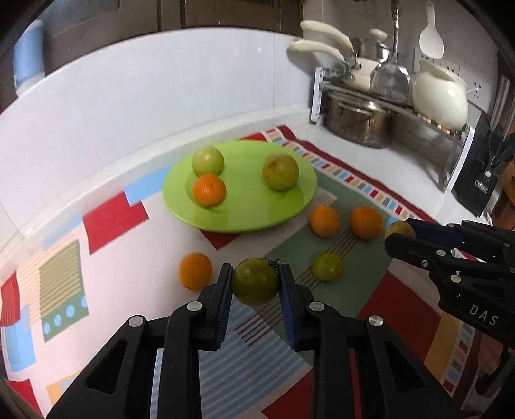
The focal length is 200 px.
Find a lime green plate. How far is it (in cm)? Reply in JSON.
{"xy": [239, 206], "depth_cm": 24.7}
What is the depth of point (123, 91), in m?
0.195
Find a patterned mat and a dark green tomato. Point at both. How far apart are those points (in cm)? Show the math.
Patterned mat: at (347, 258), depth ≈ 19.5 cm
Dark green tomato: at (255, 285), depth ≈ 10.1 cm
Gap across the image ≈ 10.1 cm
Depth gap = 19.5 - 10.1 = 9.4 cm
Distance = √(gap across the image² + depth gap²) = √(10.1² + 9.4²) = 13.8 cm
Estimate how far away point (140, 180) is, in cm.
28.3
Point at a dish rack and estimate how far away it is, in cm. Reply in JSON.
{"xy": [379, 96], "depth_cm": 30.7}
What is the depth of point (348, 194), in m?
0.272
